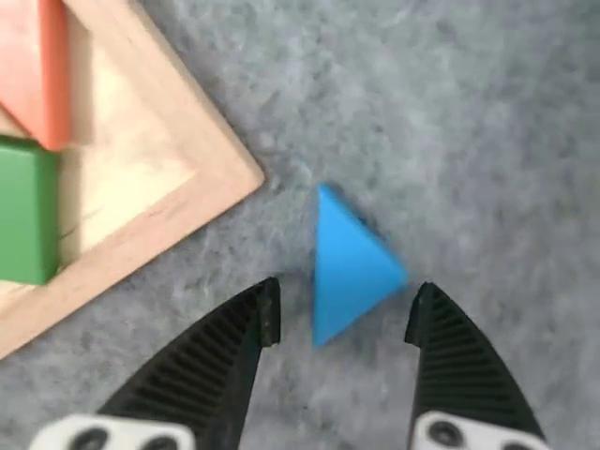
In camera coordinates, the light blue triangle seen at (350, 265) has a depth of 114 mm.
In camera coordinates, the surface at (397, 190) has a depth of 114 mm.
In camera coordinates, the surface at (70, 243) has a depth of 113 mm.
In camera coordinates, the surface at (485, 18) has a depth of 99 mm.
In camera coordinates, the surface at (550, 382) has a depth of 146 mm.
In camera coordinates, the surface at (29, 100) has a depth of 91 mm.
